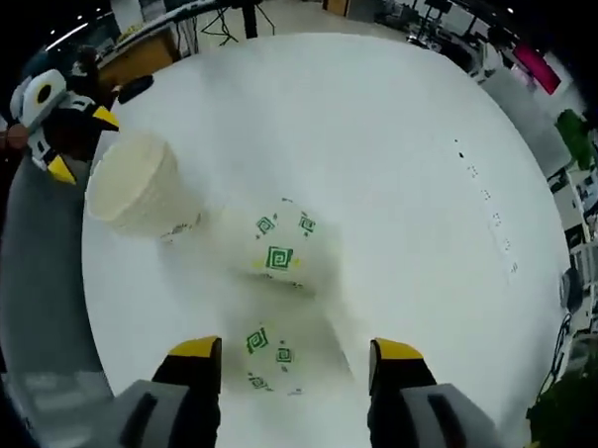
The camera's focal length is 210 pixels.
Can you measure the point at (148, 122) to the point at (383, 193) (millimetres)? approximately 376 mm
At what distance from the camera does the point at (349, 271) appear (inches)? approximately 7.2 in
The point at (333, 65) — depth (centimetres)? approximately 31.3 cm
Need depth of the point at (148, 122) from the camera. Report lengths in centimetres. approximately 25.2 cm
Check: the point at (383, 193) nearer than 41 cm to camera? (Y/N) Y
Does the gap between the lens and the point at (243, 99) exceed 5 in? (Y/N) Y
